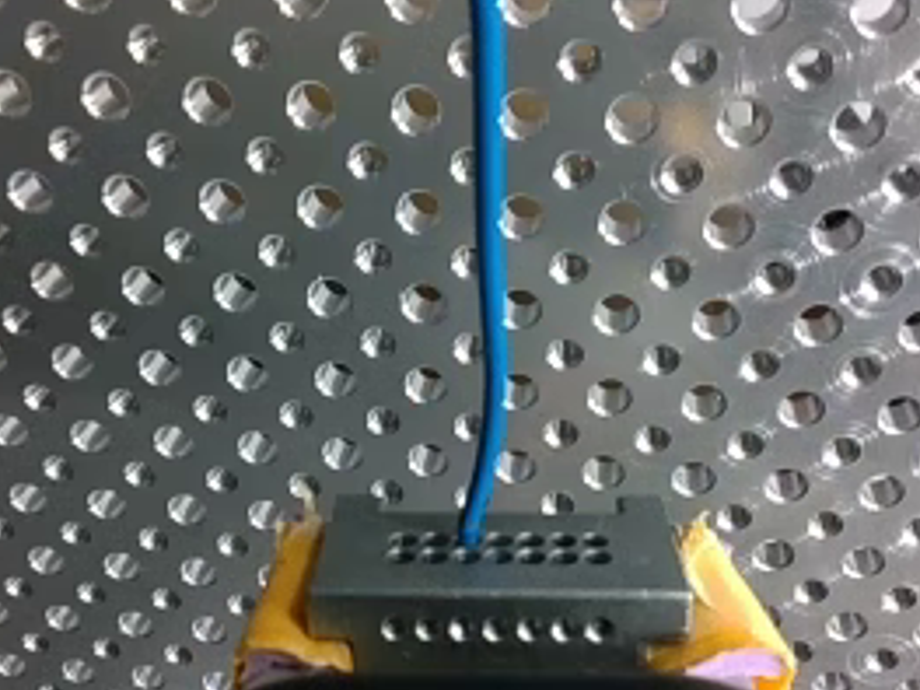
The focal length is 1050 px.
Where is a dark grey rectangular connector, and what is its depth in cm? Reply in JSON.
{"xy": [554, 600], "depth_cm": 10.9}
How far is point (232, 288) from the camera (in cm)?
22.5
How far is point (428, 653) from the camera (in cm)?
11.3
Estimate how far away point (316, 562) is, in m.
0.122
